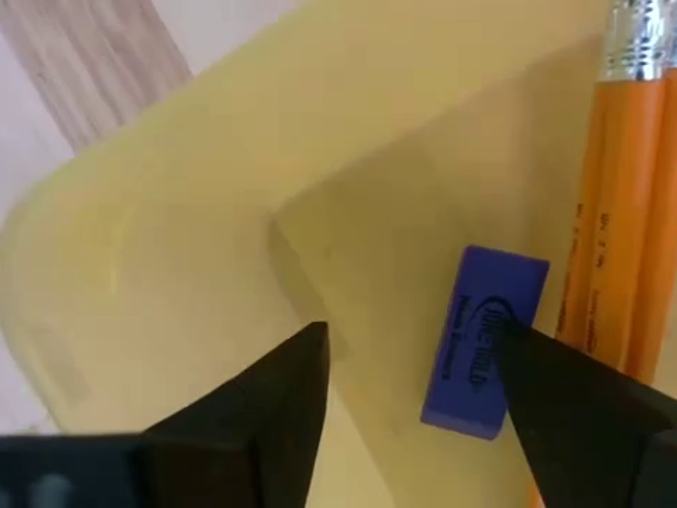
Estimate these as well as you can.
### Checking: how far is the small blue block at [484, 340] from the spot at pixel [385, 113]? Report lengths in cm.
5.6 cm

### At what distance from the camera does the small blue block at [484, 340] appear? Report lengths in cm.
10.0 cm

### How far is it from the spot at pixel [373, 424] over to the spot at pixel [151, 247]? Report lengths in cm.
7.6 cm

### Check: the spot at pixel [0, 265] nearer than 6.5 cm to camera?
no

